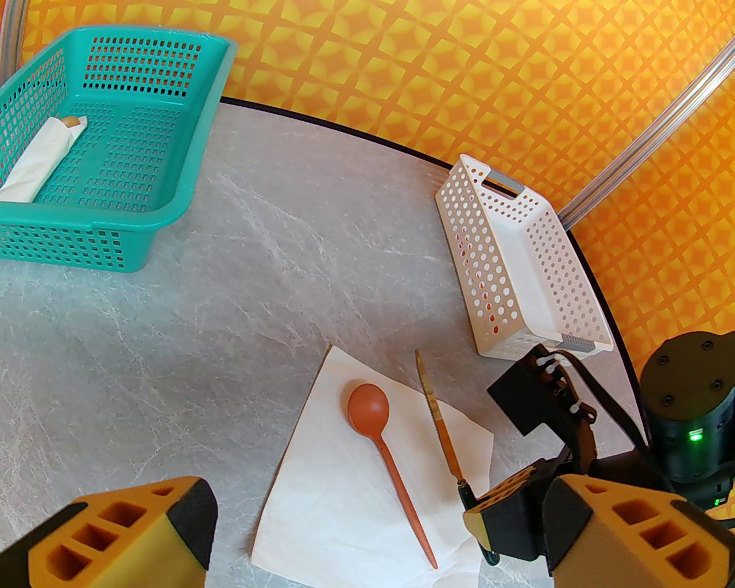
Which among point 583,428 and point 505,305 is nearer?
point 583,428

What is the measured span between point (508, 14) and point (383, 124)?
287mm

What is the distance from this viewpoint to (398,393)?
348 mm

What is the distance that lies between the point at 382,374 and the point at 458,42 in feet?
1.596

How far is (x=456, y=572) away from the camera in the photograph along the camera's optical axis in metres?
0.269

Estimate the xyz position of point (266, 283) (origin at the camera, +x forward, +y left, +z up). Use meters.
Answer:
(0.344, 0.096, 0.021)

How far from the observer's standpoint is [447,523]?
295mm

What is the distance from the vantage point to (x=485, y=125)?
0.607m

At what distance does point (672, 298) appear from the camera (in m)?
0.595

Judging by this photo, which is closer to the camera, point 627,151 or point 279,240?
point 279,240

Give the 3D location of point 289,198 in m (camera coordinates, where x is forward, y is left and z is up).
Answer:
(0.417, 0.092, 0.122)

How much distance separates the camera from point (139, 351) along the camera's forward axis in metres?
0.254

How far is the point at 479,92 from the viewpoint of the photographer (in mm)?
544

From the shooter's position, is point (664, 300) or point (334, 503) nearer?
point (334, 503)

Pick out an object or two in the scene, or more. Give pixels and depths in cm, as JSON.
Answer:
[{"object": "knife", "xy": [439, 417], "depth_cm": 33.9}]

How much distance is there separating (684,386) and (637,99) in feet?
2.442

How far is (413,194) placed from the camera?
54.1 cm

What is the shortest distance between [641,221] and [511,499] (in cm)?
75.0
